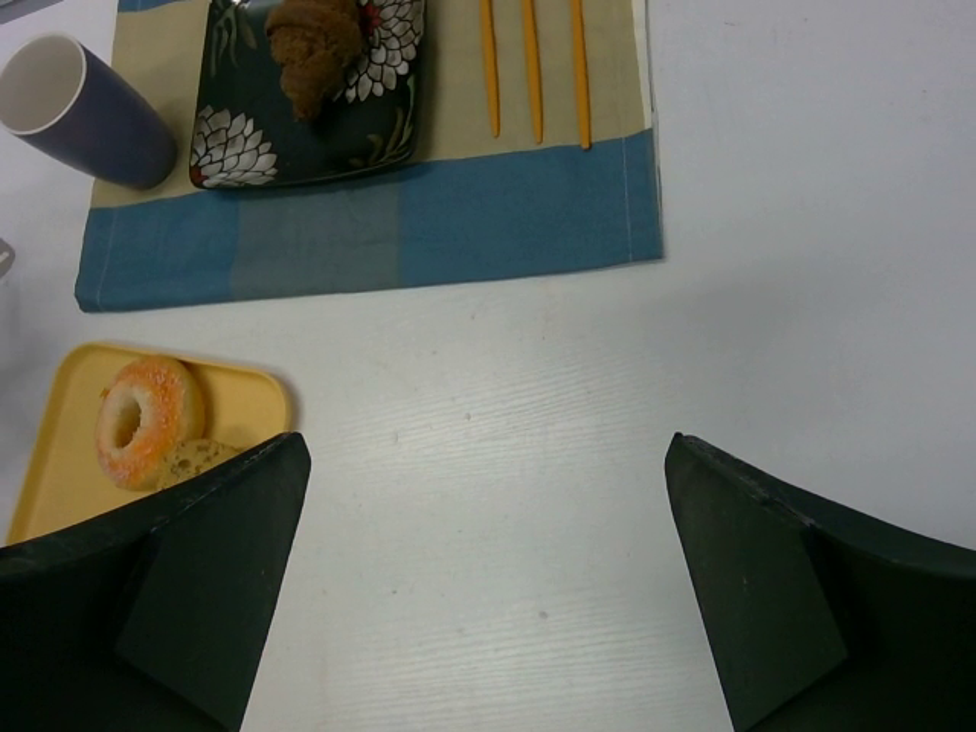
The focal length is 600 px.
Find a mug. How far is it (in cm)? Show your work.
Pixel: (113, 148)
Edges: (60, 160), (116, 74)
Size in the image = sqrt((116 - 60)^2 + (160 - 74)^2) = 103 px
Real size ≈ 7.4 cm
Distance = focal length * real size / size in the image = 600 * 7.4 / 103 = 43.1 cm
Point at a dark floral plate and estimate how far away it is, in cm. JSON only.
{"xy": [249, 138], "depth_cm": 47.5}
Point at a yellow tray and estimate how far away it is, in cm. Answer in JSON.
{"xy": [66, 491], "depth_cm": 46.6}
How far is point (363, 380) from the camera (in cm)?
42.2
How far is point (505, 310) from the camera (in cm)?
40.5
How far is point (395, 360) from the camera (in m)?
0.419
